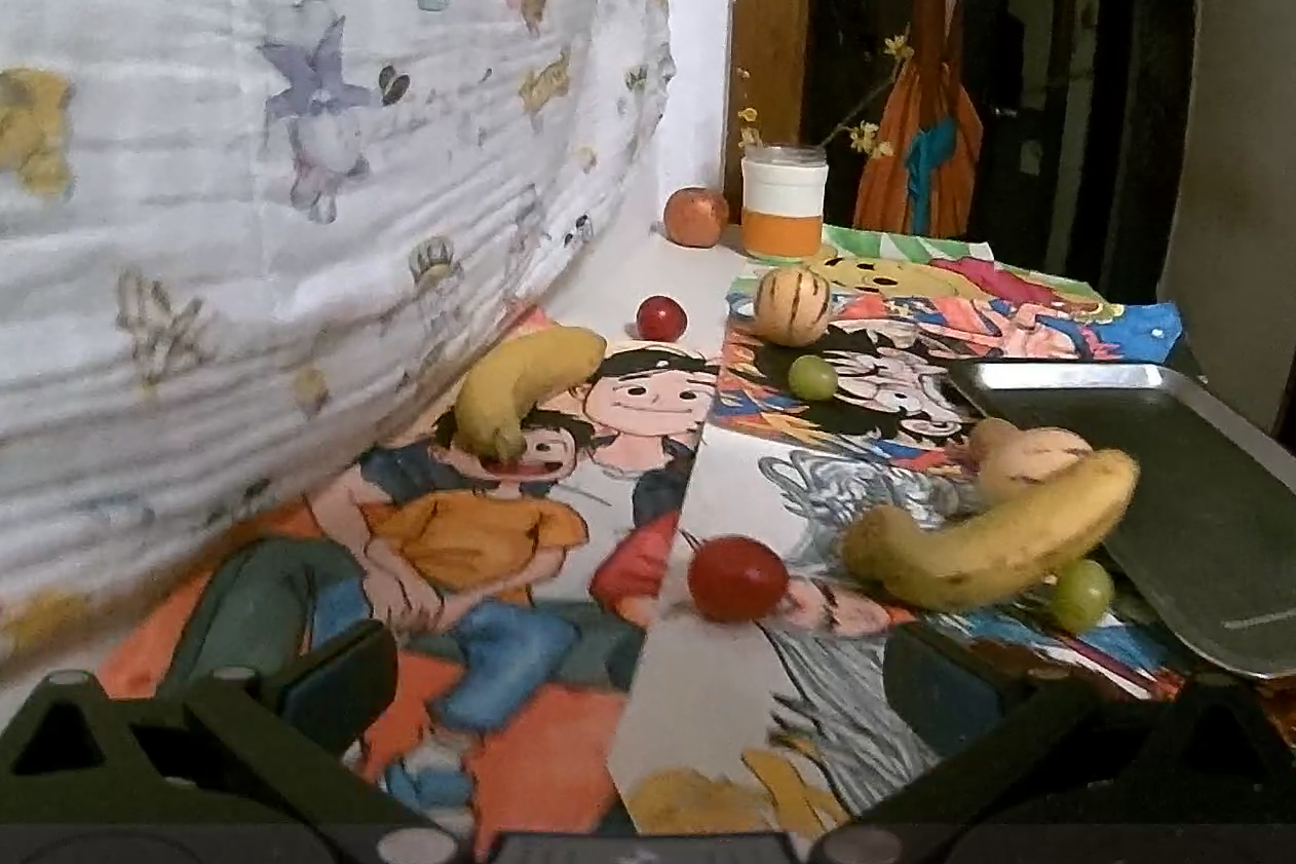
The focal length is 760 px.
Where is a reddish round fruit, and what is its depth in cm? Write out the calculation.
Pixel: (737, 581)
Opposite edges: (688, 578), (788, 578)
Size in the image = 788 - 688 = 100 px
True size: about 3.1 cm
Distance from the camera = focal length * true size / size in the image = 760 * 3.1 / 100 = 23.6 cm
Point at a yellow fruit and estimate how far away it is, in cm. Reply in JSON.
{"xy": [978, 563], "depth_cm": 23.2}
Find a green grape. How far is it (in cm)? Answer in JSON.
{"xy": [1080, 600], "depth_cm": 23.0}
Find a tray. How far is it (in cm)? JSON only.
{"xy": [1251, 558], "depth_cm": 27.2}
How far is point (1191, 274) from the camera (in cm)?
135.3
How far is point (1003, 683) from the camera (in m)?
0.094
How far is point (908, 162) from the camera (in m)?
1.140
